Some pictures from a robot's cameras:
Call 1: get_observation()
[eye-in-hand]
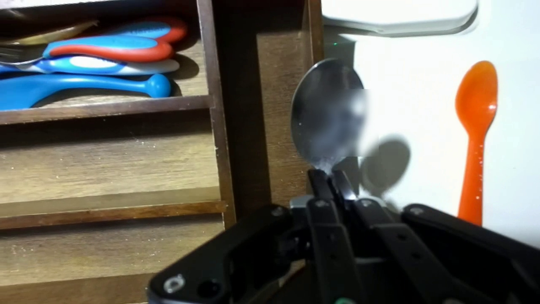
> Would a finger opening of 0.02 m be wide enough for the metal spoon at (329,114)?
no
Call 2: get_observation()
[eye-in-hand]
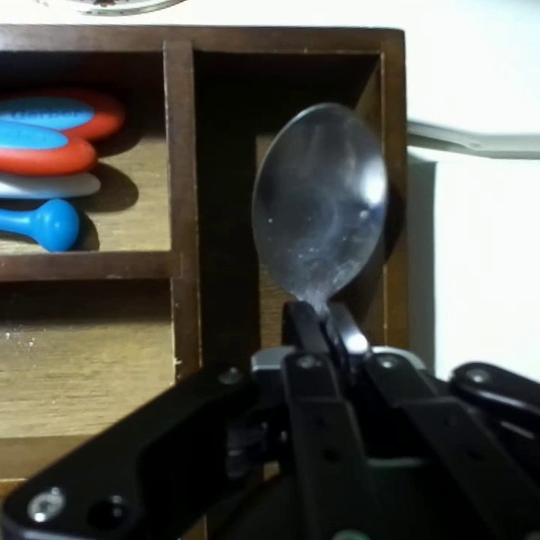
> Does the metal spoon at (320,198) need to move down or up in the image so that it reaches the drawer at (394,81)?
up
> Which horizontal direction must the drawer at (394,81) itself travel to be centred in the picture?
left
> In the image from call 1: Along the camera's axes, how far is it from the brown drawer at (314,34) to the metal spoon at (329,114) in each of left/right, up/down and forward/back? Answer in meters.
0.005 right; 0.055 down; 0.026 back
